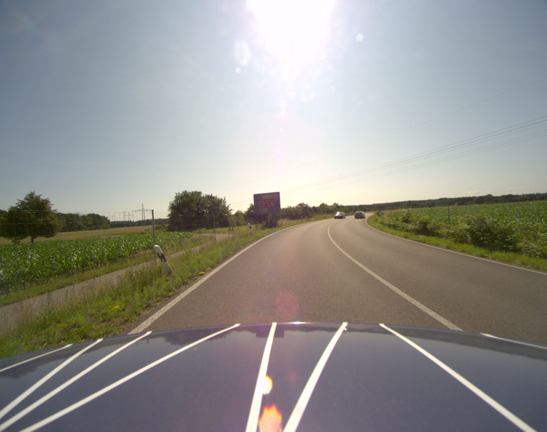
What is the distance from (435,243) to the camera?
10.4 metres

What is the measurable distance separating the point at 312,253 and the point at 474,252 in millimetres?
6321

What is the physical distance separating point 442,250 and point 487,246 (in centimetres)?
148

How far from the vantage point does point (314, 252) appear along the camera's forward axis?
30.2 ft

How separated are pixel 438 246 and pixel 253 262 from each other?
9.01 meters

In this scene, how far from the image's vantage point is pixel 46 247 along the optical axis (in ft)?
59.5

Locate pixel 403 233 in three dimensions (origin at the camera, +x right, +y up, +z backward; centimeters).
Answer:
(924, -126, -1474)

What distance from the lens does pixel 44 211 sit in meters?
27.6

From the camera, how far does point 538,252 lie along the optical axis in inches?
264

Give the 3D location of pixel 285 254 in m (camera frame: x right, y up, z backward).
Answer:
(0.50, -1.62, -8.86)

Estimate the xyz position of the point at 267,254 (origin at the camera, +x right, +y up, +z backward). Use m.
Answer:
(-0.23, -1.63, -8.72)

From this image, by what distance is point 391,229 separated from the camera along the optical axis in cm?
1819

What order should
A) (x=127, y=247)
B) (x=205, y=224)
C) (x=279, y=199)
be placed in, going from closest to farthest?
(x=127, y=247) < (x=279, y=199) < (x=205, y=224)

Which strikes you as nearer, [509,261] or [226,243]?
[509,261]

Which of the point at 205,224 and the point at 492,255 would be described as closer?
the point at 492,255

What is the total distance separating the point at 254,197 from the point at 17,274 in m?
20.8

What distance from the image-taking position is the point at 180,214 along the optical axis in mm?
42146

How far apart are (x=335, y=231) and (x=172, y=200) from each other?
37565 mm

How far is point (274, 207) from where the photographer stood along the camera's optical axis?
24.9 meters

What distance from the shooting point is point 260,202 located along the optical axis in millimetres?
26620

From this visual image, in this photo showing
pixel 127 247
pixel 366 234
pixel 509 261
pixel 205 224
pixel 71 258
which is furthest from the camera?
pixel 205 224

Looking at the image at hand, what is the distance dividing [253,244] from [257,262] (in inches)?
179
